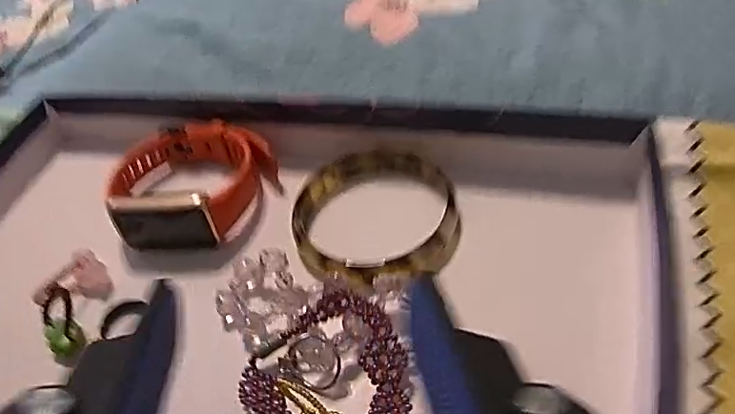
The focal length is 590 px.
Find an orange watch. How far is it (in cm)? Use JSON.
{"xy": [189, 217], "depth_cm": 21.8}
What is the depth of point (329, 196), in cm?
23.2
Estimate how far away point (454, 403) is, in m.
0.080
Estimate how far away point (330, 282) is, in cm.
19.3
